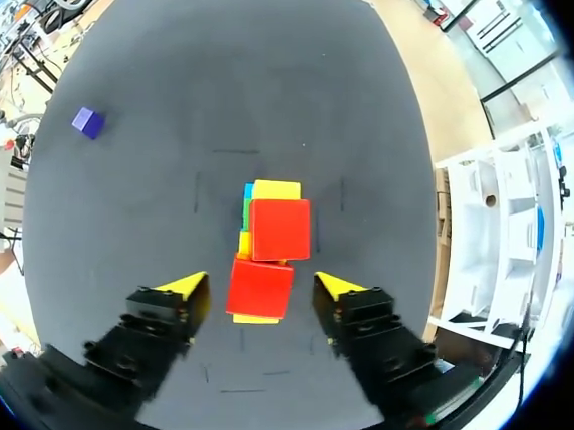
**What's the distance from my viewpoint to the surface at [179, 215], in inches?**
~7.9 inches.

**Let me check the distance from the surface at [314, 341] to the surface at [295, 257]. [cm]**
~18.3 centimetres.

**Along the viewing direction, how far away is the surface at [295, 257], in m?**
~0.105 metres.

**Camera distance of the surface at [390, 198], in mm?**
~258 millimetres.

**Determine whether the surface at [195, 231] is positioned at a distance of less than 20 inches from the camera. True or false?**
True.

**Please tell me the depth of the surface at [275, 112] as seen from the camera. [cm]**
~23.0 centimetres.

